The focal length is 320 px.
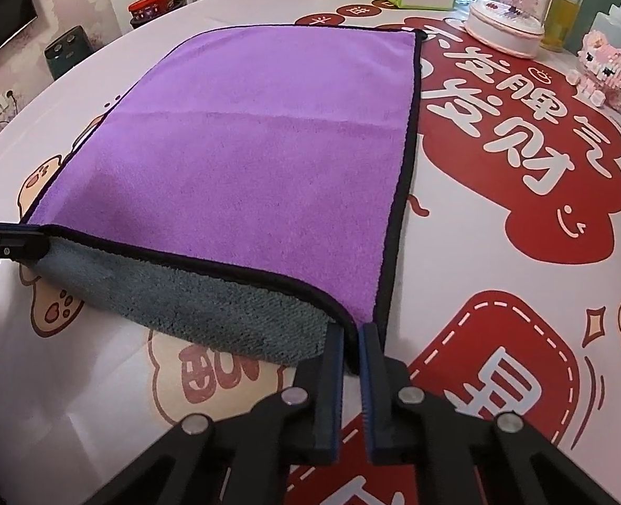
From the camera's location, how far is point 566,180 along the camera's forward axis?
0.19 metres

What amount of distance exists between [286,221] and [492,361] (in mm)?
134

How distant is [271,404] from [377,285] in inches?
3.85

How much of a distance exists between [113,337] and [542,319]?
245mm

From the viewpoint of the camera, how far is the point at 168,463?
0.05 meters

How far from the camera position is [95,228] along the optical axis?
19.0cm

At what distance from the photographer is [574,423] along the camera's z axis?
11.0 centimetres

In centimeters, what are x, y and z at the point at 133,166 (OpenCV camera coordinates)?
(-13.8, -6.5, 21.4)

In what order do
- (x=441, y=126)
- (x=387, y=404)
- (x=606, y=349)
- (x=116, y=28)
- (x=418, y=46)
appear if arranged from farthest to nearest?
(x=116, y=28) > (x=418, y=46) > (x=441, y=126) > (x=606, y=349) > (x=387, y=404)

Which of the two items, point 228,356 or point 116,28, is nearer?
point 228,356

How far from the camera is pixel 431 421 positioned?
61 mm

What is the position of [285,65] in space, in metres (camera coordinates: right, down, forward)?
(-0.028, -0.172, 0.261)

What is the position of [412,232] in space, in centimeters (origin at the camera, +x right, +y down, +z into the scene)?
(5.7, -1.1, 17.5)

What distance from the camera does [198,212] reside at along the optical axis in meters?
0.19

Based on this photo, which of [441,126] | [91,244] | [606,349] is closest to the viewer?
[606,349]

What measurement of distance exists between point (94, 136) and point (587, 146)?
1.542 ft

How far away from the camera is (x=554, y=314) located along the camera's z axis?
0.14 metres

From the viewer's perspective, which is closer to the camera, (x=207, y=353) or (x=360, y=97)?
(x=207, y=353)

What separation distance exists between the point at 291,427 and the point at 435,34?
16.22 inches

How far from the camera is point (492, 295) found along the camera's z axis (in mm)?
152

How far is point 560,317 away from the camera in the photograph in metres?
0.14

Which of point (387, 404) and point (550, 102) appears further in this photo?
point (550, 102)

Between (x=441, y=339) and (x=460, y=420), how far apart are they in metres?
0.09
